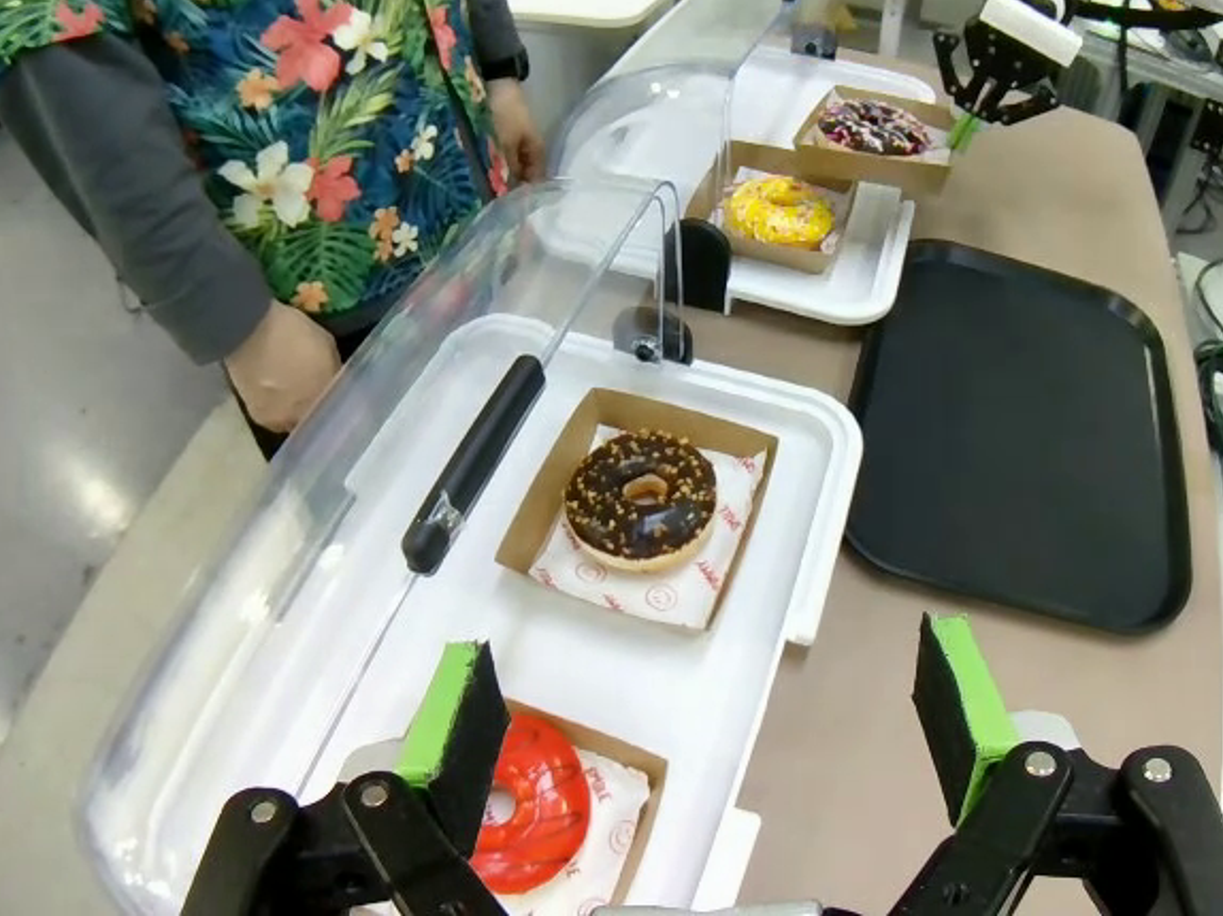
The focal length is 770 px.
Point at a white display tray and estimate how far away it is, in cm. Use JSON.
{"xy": [316, 687], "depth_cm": 40.6}
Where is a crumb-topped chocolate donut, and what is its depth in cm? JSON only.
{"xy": [644, 491], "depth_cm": 47.1}
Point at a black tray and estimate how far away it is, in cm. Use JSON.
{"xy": [1021, 478], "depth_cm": 50.7}
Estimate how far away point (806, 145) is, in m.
0.601
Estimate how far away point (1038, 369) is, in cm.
57.4
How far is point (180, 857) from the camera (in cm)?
31.9
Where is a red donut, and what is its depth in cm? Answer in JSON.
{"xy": [525, 851], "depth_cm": 33.0}
